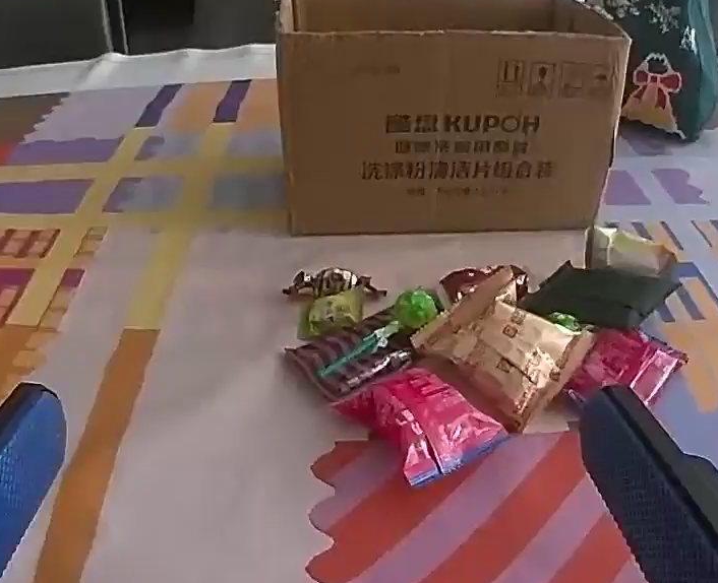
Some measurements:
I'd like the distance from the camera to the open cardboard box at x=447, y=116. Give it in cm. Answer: 38.8
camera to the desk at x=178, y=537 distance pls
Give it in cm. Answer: 26.0
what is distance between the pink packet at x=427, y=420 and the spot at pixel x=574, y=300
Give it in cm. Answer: 13.4
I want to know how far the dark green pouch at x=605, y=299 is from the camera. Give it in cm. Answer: 34.4
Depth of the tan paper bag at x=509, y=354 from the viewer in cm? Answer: 31.2
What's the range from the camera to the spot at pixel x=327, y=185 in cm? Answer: 42.0
